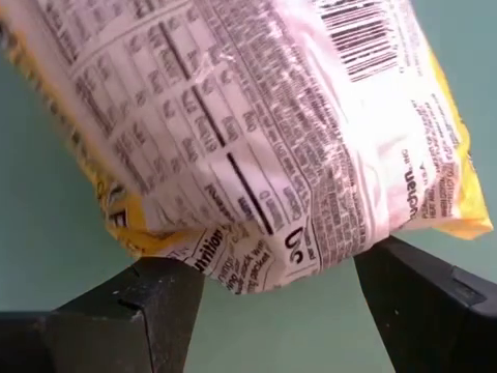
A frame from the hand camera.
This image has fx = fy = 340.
**Question:** Work out where to send the fingers, relative to themselves, to reach the packet. Report lengths in cm.
**Answer:** The displacement from the fingertips to the packet in the end-effector frame is 0.9 cm left, 4.3 cm up and 3.1 cm back.

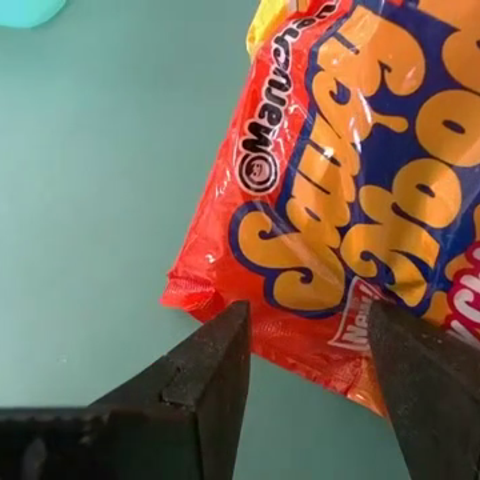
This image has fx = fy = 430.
**Question:** Work out where to send the fingers, relative to themselves, to reach the red-and-yellow Maruchan ramen packet. Report lengths in cm.
**Answer:** The displacement from the fingertips to the red-and-yellow Maruchan ramen packet in the end-effector frame is 2.3 cm right, 4.1 cm up and 1.7 cm back.

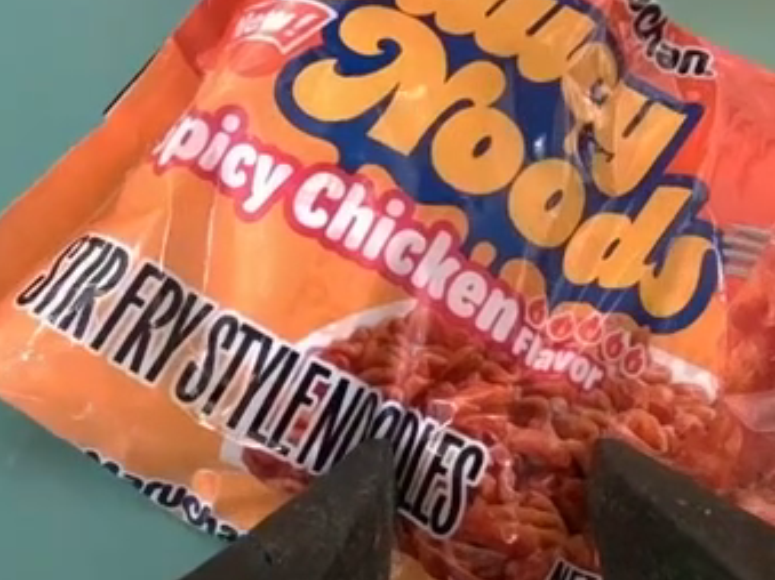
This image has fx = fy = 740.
**Question:** Work out where to send the fingers, relative to themselves, to reach the packet at (451, 220). Report lengths in cm.
**Answer:** The displacement from the fingertips to the packet at (451, 220) in the end-effector frame is 0.6 cm left, 3.6 cm up and 0.7 cm forward.

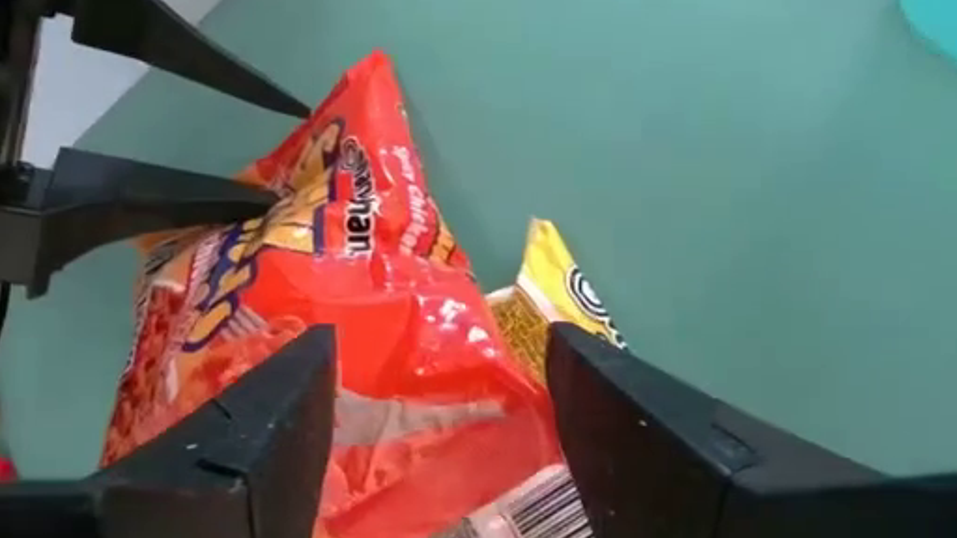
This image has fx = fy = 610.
**Question:** Work out where to send the fingers, relative to themselves, to reach the packet at (350, 262). Report lengths in cm.
**Answer:** The displacement from the fingertips to the packet at (350, 262) in the end-effector frame is 2.2 cm left, 0.2 cm up and 4.4 cm forward.

